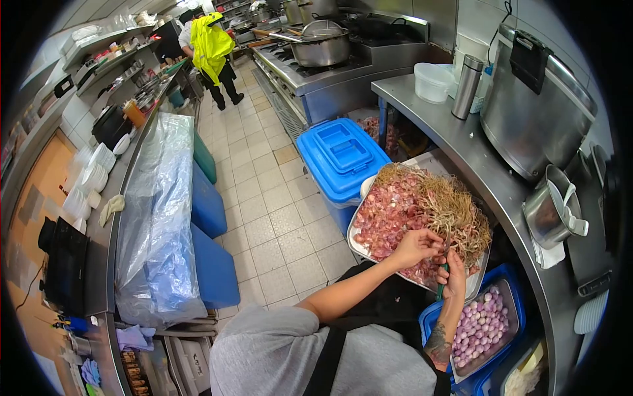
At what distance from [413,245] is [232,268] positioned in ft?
3.866

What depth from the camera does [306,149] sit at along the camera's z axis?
3.052 ft

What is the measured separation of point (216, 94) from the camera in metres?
2.422

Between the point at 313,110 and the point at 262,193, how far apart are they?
84.0 centimetres

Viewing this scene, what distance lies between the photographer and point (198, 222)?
1.099 m

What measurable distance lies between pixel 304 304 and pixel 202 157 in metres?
1.518

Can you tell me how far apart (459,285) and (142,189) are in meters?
1.354

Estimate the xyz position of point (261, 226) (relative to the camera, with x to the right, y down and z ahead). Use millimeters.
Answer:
(-342, 146, 1440)

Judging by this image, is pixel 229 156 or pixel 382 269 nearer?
pixel 382 269

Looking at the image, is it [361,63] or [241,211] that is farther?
[241,211]

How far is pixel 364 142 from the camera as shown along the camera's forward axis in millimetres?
830

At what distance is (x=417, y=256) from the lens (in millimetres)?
385

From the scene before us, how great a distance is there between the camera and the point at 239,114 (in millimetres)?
2380

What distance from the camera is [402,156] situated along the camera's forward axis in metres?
1.416

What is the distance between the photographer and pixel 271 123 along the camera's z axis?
6.836 ft

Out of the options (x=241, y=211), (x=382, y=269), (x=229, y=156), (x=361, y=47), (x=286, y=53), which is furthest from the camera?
(x=229, y=156)

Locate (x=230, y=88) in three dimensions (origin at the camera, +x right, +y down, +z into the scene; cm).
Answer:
(-113.6, -169.5, 242.1)

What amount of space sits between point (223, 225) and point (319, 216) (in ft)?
2.361

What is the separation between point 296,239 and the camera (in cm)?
133.1

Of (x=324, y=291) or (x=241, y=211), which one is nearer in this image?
(x=324, y=291)

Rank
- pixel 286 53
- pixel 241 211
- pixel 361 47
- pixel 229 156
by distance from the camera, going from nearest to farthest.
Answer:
1. pixel 361 47
2. pixel 286 53
3. pixel 241 211
4. pixel 229 156

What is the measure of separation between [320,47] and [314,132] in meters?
0.470

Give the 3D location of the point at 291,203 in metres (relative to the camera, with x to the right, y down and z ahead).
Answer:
(-0.125, -0.016, 1.494)
